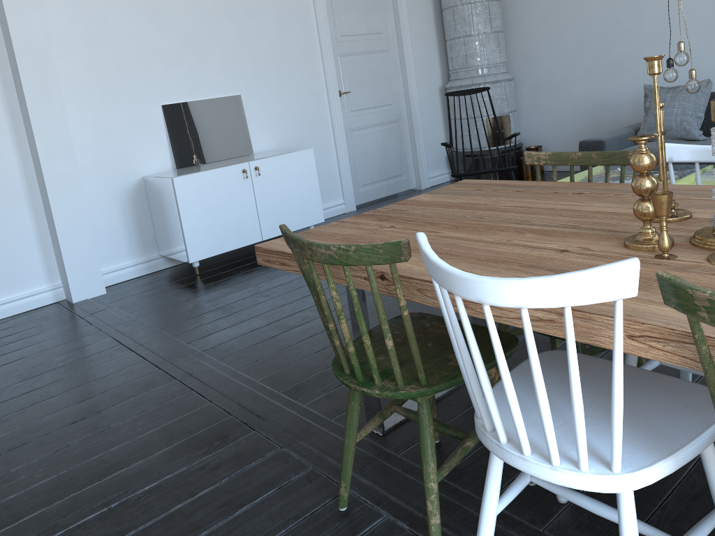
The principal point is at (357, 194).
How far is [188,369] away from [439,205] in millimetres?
1469

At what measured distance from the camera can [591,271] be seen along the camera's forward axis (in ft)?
3.02

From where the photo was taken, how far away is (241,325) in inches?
130

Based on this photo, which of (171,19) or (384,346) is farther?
(171,19)

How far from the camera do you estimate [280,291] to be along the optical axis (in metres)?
3.78

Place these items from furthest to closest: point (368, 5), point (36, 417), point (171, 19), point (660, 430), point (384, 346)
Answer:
point (368, 5)
point (171, 19)
point (36, 417)
point (384, 346)
point (660, 430)

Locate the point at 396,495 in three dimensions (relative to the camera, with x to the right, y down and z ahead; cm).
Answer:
(11, 85, 174)

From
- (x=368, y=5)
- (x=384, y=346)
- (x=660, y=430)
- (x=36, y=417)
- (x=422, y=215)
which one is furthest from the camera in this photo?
(x=368, y=5)

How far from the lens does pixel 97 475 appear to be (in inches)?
81.5

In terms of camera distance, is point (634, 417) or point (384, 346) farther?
point (384, 346)

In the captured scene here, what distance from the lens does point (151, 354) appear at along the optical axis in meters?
3.06

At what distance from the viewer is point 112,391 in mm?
2707

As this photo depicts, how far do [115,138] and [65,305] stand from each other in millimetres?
1226

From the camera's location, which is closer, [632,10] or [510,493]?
[510,493]

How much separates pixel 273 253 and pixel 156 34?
3.41 m

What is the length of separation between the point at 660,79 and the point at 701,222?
454 centimetres

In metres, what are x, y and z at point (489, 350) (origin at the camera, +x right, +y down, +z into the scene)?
(0.34, 0.40, 1.58)

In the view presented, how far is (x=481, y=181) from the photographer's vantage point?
2.43 meters

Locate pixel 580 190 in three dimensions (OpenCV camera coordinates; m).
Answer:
(0.73, -0.01, 2.01)

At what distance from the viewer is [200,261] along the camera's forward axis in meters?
4.84

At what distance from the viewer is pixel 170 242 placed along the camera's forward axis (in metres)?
4.50

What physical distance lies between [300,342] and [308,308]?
1.50 ft

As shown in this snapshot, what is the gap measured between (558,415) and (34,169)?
395cm
